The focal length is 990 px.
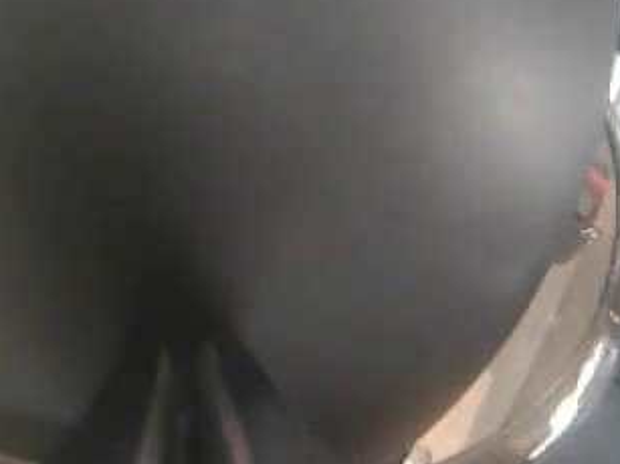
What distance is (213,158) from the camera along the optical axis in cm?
13.2

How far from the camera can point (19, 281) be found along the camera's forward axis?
132 millimetres

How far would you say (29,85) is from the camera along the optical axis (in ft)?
0.40

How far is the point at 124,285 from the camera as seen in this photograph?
0.444 ft

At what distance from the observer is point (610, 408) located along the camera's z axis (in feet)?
1.89

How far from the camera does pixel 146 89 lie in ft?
0.41

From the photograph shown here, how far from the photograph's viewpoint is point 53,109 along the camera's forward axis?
0.12 m

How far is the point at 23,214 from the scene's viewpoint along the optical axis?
12.8 centimetres

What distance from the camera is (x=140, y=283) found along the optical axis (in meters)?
0.14
